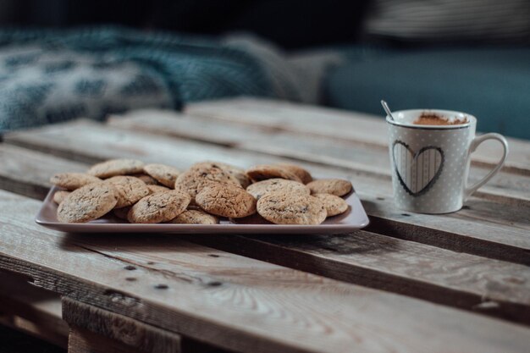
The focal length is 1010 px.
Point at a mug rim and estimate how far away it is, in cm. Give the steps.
Position in the image: (432, 127)
Edges: (386, 118), (476, 120)
Size in pixels = √((476 - 386)² + (120 - 118)²) = 90 px
Physical size ≈ 8.9 cm
Depth = focal length · physical size / size in pixels = 1010 · 8.9 / 90 = 99.9 cm
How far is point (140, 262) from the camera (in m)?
0.89
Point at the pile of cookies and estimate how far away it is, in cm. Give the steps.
Position in the image: (197, 192)
Edges: (57, 192), (347, 192)
Size in pixels = 347 - 57 = 290 px
Physical size ≈ 27.4 cm
Depth = focal length · physical size / size in pixels = 1010 · 27.4 / 290 = 95.4 cm
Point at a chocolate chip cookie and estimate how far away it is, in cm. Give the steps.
Position in the image: (291, 208)
Edges: (257, 205), (327, 213)
Size in pixels = √((327 - 257)² + (213 - 205)²) = 70 px
Physical size ≈ 6.4 cm
Depth = focal length · physical size / size in pixels = 1010 · 6.4 / 70 = 92.3 cm
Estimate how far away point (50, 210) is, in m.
0.97
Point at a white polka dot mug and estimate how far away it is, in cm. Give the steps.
Position in the image: (434, 160)
Edges: (407, 210), (460, 113)
Size in pixels = √((460 - 407)² + (210 - 113)²) = 111 px
Physical size ≈ 10.9 cm
Depth = focal length · physical size / size in pixels = 1010 · 10.9 / 111 = 99.2 cm
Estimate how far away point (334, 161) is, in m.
1.23
